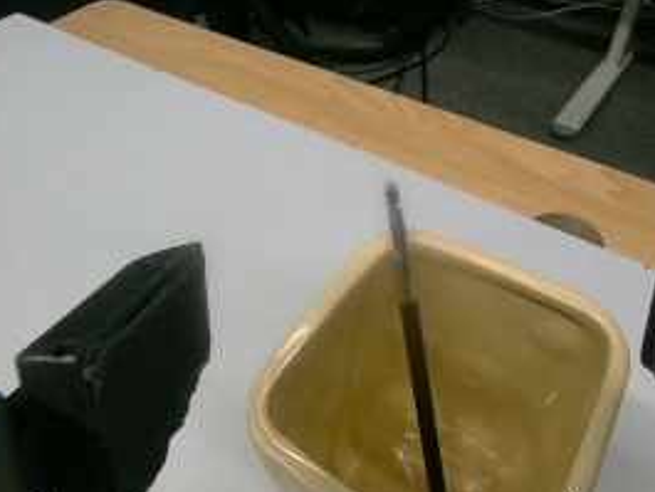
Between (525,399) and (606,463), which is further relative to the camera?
(606,463)

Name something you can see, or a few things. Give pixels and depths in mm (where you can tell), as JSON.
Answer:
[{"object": "thin black stick", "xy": [416, 362], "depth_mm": 161}, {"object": "cup", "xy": [443, 411]}]

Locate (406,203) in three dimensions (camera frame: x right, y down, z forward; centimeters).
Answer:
(5.0, -2.6, 33.3)

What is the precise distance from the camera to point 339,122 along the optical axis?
430 millimetres

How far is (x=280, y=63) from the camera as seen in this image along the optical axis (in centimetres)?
49.4

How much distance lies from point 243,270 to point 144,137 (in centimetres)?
15.5

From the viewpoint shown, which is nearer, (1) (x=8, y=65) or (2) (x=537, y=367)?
(2) (x=537, y=367)

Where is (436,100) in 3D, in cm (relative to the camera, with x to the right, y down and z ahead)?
(31.2, -41.5, 151.0)

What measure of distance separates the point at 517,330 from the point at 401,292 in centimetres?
4.0

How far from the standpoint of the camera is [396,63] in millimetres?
1658

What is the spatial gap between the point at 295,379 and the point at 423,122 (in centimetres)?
31.8

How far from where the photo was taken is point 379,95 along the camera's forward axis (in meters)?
0.451

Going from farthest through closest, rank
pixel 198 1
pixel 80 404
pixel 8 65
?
pixel 198 1 → pixel 8 65 → pixel 80 404

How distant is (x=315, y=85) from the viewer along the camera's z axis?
466 mm

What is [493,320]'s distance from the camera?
17.3 cm

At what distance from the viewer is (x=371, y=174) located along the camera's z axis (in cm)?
35.4

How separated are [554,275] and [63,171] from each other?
326 millimetres

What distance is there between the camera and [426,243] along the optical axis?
0.547 feet
